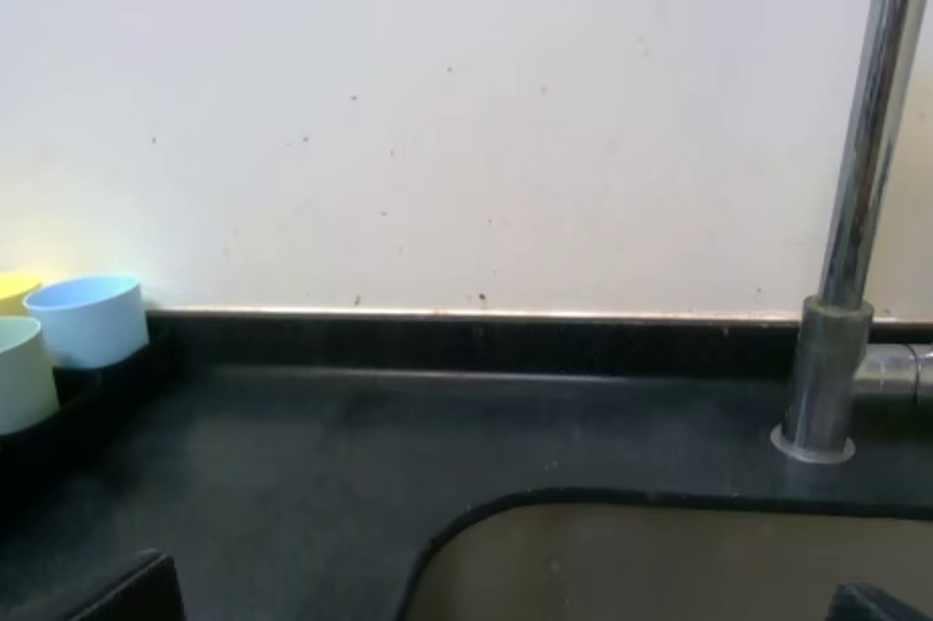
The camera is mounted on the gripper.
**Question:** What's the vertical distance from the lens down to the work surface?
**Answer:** ~24.3 cm

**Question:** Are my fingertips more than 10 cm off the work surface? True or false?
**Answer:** true

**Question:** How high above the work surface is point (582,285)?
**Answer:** ~6.9 cm

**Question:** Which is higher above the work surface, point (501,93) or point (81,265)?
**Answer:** point (501,93)

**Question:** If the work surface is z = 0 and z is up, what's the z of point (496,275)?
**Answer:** ~7.6 cm

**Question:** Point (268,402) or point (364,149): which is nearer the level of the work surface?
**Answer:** point (268,402)

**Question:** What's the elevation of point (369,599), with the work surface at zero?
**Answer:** ~0.0 cm

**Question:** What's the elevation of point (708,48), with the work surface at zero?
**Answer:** ~22.4 cm

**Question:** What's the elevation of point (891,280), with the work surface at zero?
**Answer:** ~7.0 cm

